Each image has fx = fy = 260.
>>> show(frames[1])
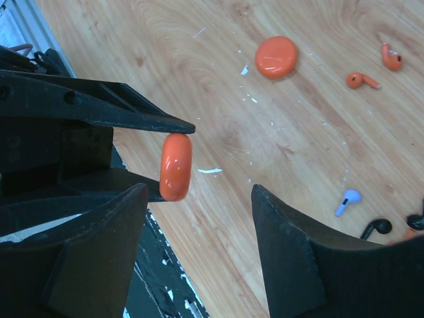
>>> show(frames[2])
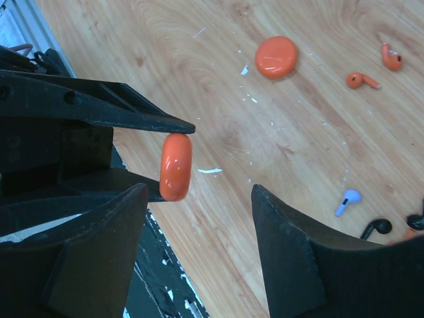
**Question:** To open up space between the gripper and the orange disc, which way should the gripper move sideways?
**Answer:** left

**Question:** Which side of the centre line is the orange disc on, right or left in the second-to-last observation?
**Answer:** right

